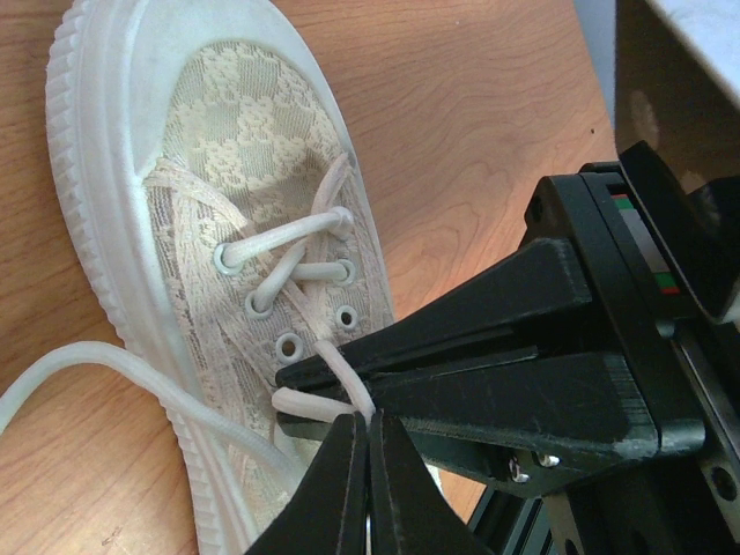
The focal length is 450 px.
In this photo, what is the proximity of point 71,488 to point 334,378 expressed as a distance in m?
0.088

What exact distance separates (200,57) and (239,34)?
0.051 ft

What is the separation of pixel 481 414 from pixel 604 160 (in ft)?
1.654

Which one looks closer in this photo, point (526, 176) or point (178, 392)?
point (178, 392)

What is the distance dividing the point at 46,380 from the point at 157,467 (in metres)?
0.044

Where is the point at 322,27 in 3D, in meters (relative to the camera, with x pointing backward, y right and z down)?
(-0.226, -0.022, -0.127)

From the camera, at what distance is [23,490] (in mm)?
123

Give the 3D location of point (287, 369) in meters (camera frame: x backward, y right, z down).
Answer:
(-0.120, -0.021, 0.024)

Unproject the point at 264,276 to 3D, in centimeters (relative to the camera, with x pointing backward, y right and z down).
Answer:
(-13.0, -2.9, -0.1)

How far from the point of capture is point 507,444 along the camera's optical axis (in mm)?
91

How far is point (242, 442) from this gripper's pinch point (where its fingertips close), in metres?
0.038

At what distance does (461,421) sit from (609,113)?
0.576 meters

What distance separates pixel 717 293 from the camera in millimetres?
77

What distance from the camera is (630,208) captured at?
0.105m

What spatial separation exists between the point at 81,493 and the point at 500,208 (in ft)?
0.949

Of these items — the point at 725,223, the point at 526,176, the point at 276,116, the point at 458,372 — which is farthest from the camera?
the point at 526,176

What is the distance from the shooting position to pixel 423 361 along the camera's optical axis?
10.4 cm

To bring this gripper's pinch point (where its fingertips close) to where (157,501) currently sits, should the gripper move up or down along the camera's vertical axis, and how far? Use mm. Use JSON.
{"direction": "down", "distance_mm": 38}

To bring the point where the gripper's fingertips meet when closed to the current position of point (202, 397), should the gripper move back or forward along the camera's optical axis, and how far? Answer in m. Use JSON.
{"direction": "forward", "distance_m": 0.023}

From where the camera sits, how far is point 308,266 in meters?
0.139

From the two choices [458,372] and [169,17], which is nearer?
[458,372]

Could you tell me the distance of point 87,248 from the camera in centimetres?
12.1

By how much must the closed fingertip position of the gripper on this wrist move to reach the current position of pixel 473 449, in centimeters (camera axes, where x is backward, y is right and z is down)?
(-2.8, 2.9, 1.2)

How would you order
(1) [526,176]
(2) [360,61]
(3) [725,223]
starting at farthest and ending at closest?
(1) [526,176], (2) [360,61], (3) [725,223]

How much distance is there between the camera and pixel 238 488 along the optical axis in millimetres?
128

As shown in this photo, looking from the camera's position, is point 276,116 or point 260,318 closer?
point 260,318

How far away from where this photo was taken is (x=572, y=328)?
0.100m
